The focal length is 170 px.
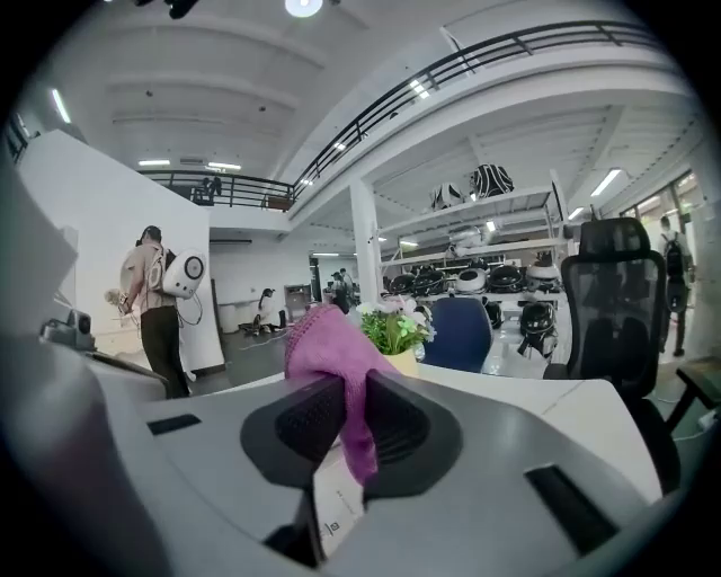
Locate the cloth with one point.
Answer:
[337, 361]

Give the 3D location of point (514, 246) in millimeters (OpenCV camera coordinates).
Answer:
(1242, -317, 1054)

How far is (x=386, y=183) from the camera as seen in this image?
8.673ft

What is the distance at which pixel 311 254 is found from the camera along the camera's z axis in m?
5.637

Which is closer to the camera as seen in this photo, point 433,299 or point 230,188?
point 433,299

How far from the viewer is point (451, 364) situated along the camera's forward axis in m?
0.858

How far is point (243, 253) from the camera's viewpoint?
4196 millimetres

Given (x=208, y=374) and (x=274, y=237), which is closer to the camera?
(x=208, y=374)

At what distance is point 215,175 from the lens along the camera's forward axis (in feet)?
9.726

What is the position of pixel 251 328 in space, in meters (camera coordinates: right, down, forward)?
(-2.719, 1.087, 3.883)

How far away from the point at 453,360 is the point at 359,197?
2.121 metres

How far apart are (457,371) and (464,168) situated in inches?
121.88

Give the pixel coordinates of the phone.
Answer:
[332, 503]

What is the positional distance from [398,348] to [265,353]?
2839mm

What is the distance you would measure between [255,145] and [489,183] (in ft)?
23.558

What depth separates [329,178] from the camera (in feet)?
8.161

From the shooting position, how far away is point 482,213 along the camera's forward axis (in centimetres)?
148.4

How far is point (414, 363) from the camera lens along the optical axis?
0.331 metres

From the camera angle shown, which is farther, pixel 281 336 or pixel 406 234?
pixel 281 336
